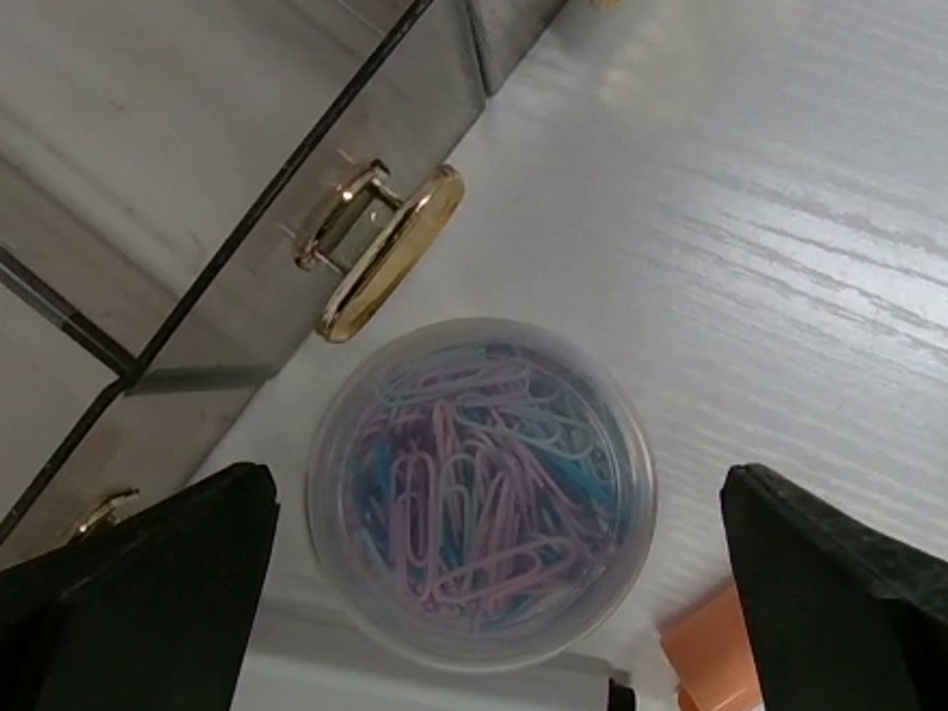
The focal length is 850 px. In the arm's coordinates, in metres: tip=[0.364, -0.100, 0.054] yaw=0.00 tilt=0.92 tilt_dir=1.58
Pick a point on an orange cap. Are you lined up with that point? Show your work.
Orange cap: pixel (707, 647)
Going straight down, the gripper lands at: (495, 479)
Error right in the image ≈ 0.042 m
Error up in the image ≈ -0.037 m
Image right, in the arm's axes = (cos(yaw), sin(yaw)) = (cos(0.00), sin(0.00)) = (1.000, 0.000)
Image up, in the arm's axes = (-sin(yaw), cos(yaw)) = (0.000, 1.000)
Move = error right · image right + error up · image up = 0.042 · (1.000, 0.000) + (-0.037) · (0.000, 1.000) = (0.042, -0.037) m
New position = tip + move = (0.364, -0.100) + (0.042, -0.037) = (0.406, -0.137) m
Distance to move = √(0.042² + (-0.037)²) = 0.056 m
Lined up (within 0.02 m)? 0.056 ≥ 0.02, so no
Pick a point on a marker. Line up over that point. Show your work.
Marker: pixel (562, 699)
Going straight down, the gripper lands at: (495, 479)
Error right in the image ≈ 0.012 m
Error up in the image ≈ -0.051 m
Image right, in the arm's axes = (cos(yaw), sin(yaw)) = (cos(0.00), sin(0.00)) = (1.000, 0.000)
Image up, in the arm's axes = (-sin(yaw), cos(yaw)) = (0.000, 1.000)
Move = error right · image right + error up · image up = 0.012 · (1.000, 0.000) + (-0.051) · (0.000, 1.000) = (0.012, -0.051) m
New position = tip + move = (0.364, -0.100) + (0.012, -0.051) = (0.376, -0.151) m
Distance to move = √(0.012² + (-0.051)²) = 0.052 m
Already lined up (within 0.02 m)? 0.052 ≥ 0.02, so no
